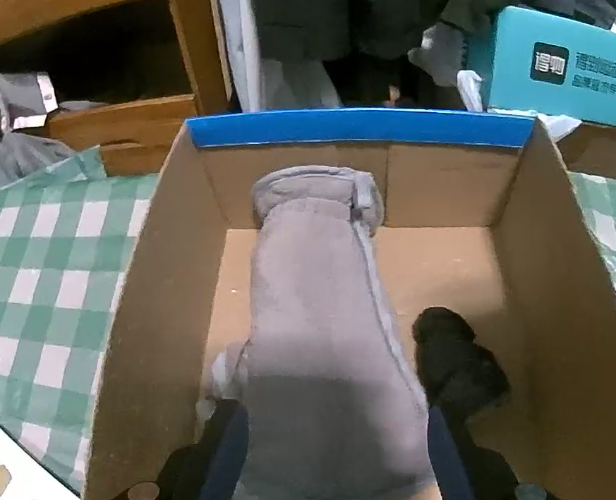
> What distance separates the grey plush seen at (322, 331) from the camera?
~23.0 cm
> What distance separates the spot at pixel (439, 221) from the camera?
~32.0 cm
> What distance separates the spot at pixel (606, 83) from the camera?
~44.6 cm
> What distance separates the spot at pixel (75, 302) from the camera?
~32.8 cm
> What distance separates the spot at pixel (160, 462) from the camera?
~20.1 cm
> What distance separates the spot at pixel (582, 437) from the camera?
~17.0 cm
